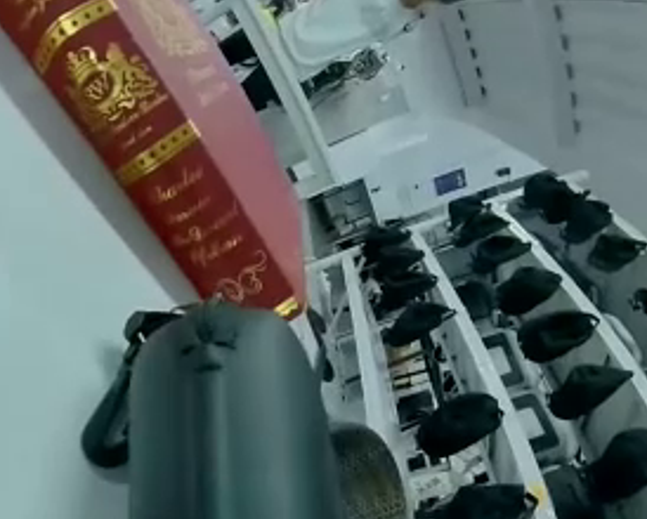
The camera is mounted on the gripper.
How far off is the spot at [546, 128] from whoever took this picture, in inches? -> 130.9 in
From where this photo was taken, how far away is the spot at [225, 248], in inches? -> 6.5 in
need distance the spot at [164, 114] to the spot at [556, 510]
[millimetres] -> 1232 mm
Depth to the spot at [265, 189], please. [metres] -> 0.215 m
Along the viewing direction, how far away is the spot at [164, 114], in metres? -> 0.134 m
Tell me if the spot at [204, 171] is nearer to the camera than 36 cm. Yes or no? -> yes
